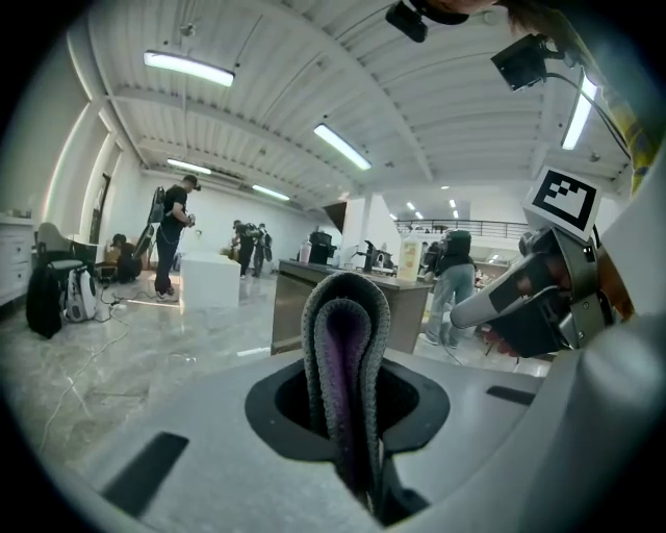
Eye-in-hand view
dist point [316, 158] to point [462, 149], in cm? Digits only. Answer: 278.3
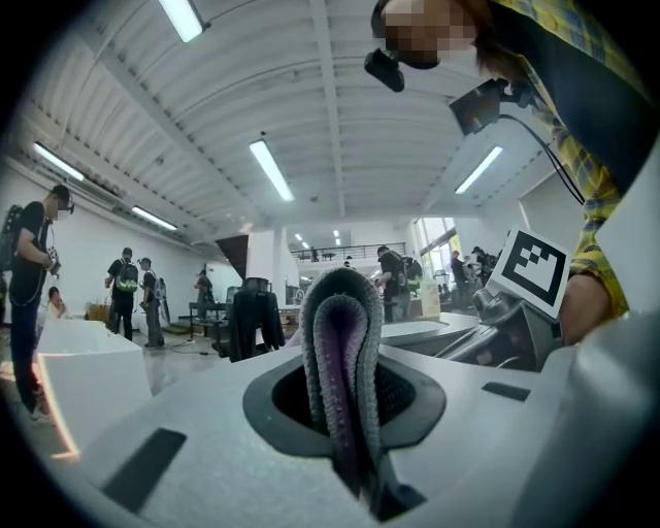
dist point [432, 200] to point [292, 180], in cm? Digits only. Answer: 286.4
